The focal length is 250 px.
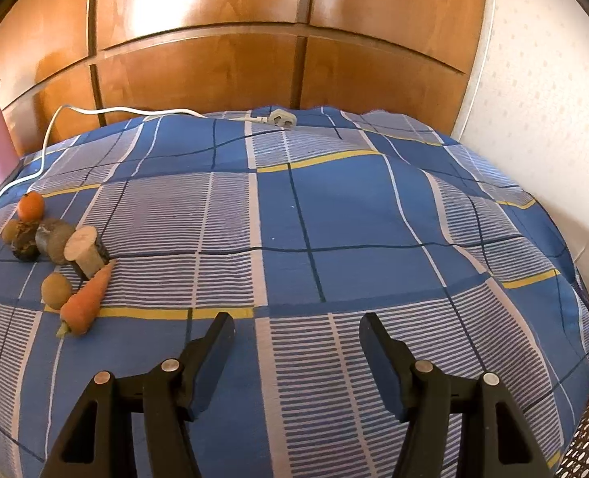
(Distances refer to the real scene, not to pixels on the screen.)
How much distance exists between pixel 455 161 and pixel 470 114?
23.3cm

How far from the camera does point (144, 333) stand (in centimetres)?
11.5

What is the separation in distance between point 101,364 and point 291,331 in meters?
0.12

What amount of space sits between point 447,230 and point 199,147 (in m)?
0.28

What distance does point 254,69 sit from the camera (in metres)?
0.36

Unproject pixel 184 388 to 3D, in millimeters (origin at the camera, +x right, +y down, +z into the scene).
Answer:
(-34, 45, 60)

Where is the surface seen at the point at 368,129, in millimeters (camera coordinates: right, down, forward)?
(122, -182, 372)

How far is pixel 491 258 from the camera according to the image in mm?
185

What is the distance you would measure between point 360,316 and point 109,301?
16.1 centimetres

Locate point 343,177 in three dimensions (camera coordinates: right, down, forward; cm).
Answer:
(4.7, -6.0, 23.1)

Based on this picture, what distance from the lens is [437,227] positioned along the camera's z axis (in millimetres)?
208

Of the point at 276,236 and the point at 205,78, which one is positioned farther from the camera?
the point at 205,78

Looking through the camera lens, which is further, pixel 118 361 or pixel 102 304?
pixel 102 304

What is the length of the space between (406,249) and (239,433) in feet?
0.56

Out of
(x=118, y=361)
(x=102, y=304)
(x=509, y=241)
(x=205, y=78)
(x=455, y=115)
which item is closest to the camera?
(x=118, y=361)

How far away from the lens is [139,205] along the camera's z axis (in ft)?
0.64

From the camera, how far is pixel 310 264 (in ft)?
0.54

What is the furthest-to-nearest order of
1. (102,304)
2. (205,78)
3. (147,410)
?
(205,78) > (102,304) > (147,410)

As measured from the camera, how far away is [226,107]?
39.9 cm

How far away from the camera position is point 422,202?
0.702ft

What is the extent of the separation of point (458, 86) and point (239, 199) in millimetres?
570

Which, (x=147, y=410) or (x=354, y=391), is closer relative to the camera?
(x=147, y=410)

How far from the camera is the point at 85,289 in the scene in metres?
0.11
